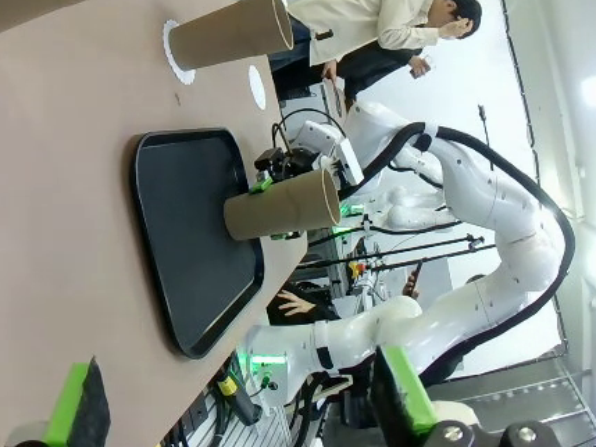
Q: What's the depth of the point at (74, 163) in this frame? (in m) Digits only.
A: 0.410
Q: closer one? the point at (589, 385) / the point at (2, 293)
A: point at (2, 293)
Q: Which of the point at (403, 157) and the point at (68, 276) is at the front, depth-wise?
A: point at (68, 276)
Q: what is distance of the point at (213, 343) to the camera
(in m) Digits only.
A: 0.589
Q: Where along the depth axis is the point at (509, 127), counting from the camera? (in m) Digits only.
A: 3.377
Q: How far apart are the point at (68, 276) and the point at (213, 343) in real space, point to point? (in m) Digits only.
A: 0.245
